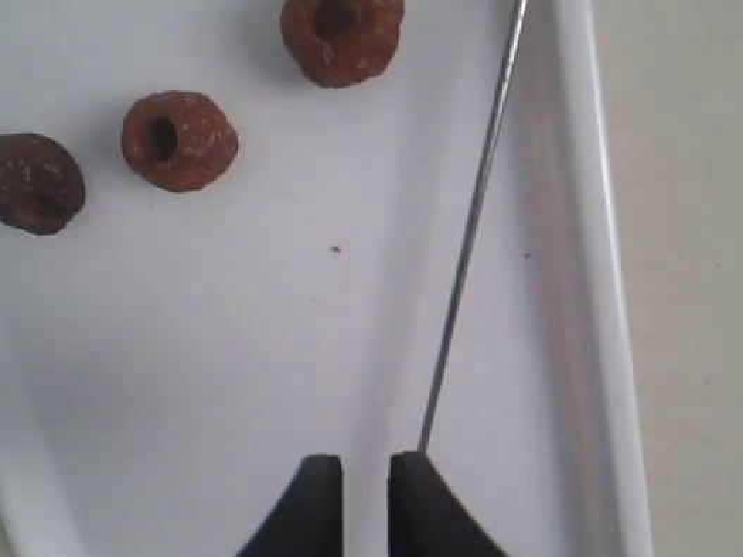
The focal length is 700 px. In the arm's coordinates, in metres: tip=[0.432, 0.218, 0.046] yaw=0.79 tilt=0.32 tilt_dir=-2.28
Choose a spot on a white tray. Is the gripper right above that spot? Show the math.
White tray: pixel (152, 359)
Spot straight below the gripper: (438, 361)
Error right in the picture ≈ -0.083 m
Error up in the picture ≈ -0.013 m
Picture right, in the arm's axes = (cos(yaw), sin(yaw)) = (cos(0.79), sin(0.79)) = (0.704, 0.710)
Picture up, in the arm's axes = (-sin(yaw), cos(yaw)) = (-0.710, 0.704)
Move = error right × picture right + error up × picture up = -0.083 × (0.704, 0.710) + (-0.013) × (-0.710, 0.704) = (-0.049, -0.068) m
Target = tip + move = (0.432, 0.218) + (-0.049, -0.068) = (0.383, 0.150) m
Distance to move = √((-0.049)² + (-0.068)²) = 0.084 m
Lined up (within 0.02 m)? 0.084 ≥ 0.02, so no
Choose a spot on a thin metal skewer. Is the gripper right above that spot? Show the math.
Thin metal skewer: pixel (513, 41)
Spot straight below the gripper: (438, 361)
Error right in the picture ≈ 0.010 m
Error up in the picture ≈ 0.075 m
Picture right, in the arm's axes = (cos(yaw), sin(yaw)) = (cos(0.79), sin(0.79)) = (0.704, 0.710)
Picture up, in the arm's axes = (-sin(yaw), cos(yaw)) = (-0.710, 0.704)
Move = error right × picture right + error up × picture up = 0.010 × (0.704, 0.710) + 0.075 × (-0.710, 0.704) = (-0.046, 0.060) m
Target = tip + move = (0.432, 0.218) + (-0.046, 0.060) = (0.386, 0.278) m
Distance to move = √((-0.046)² + 0.060²) = 0.076 m
Lined up (within 0.02 m)? 0.076 ≥ 0.02, so no
